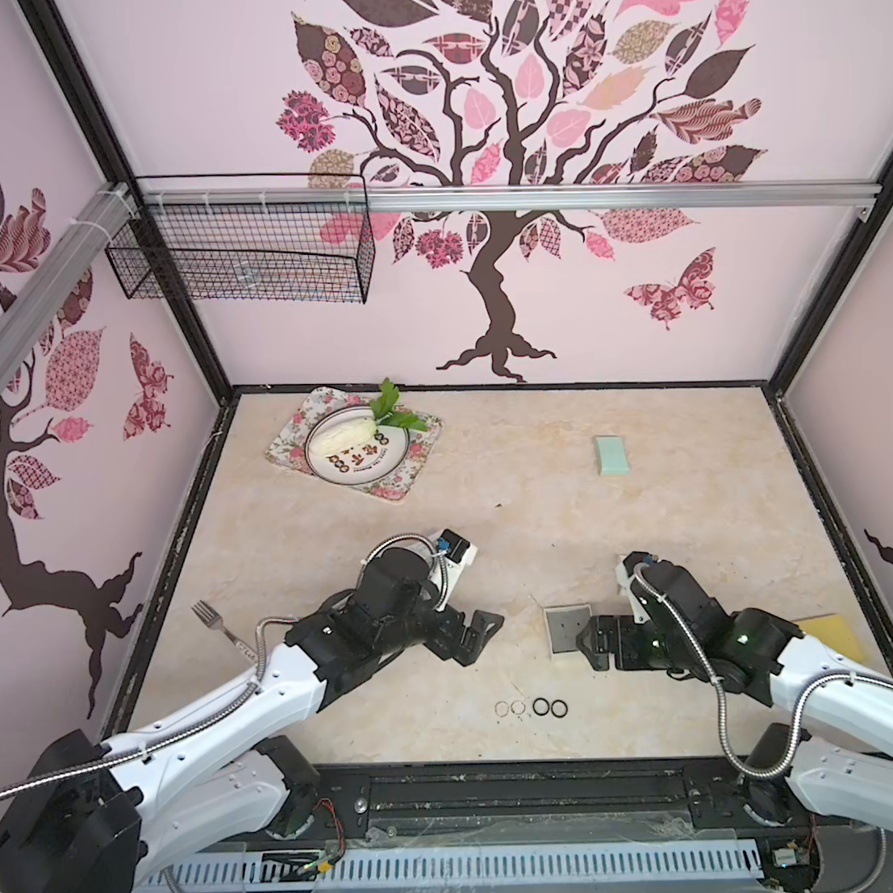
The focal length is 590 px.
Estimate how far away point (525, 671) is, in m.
0.862
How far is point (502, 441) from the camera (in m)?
1.149
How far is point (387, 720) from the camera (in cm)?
82.5
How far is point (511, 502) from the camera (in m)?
1.060
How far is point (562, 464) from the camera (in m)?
1.106
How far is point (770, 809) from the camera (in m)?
0.660
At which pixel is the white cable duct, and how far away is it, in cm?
(523, 865), 71.3 cm
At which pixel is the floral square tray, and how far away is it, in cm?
(335, 436), 108.2 cm
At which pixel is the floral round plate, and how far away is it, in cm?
(348, 446), 109.7 cm
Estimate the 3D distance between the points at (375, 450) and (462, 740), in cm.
53.0
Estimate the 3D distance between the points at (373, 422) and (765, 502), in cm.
73.5
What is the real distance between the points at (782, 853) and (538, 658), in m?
0.390
